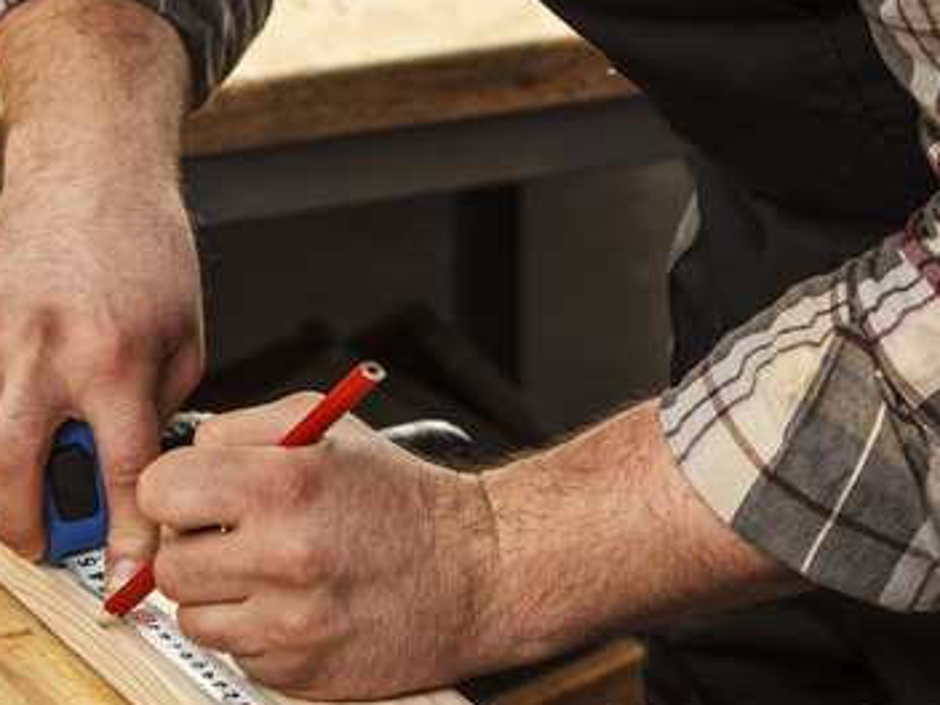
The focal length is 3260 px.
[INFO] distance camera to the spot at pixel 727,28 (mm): 1376
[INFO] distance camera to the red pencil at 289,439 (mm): 1274
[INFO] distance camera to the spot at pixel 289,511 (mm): 1255
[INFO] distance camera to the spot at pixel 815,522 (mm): 1186
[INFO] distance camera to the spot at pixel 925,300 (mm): 1164
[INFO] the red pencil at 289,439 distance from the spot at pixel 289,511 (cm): 3
